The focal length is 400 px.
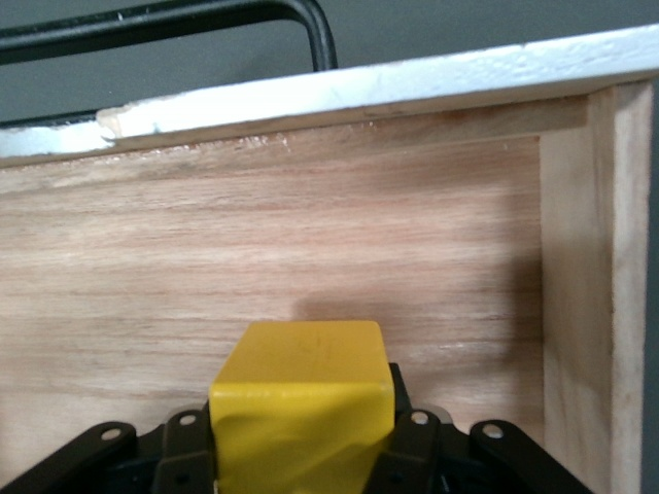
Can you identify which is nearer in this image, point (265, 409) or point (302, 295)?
point (265, 409)

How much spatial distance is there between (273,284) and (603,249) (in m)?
0.130

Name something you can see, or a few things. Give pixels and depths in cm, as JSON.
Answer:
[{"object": "block", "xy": [305, 402], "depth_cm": 10.3}]

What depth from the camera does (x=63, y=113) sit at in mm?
266

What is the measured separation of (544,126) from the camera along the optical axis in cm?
13.6

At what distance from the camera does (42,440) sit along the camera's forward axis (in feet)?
0.707

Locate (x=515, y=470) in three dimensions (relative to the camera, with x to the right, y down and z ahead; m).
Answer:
(0.043, 0.052, 0.092)

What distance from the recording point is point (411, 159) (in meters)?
0.169

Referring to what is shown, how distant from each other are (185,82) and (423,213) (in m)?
0.181

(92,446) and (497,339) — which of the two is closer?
(92,446)

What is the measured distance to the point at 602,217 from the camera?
0.125 metres

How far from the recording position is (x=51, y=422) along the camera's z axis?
0.212 meters

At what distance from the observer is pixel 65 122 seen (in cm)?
11.2

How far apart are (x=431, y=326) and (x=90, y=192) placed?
16.9cm

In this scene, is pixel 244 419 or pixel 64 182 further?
pixel 64 182

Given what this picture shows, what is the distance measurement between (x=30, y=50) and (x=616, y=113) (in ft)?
0.682

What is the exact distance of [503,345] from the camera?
18.6 centimetres

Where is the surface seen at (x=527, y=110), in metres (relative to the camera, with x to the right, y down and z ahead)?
(0.065, -0.046, 0.131)
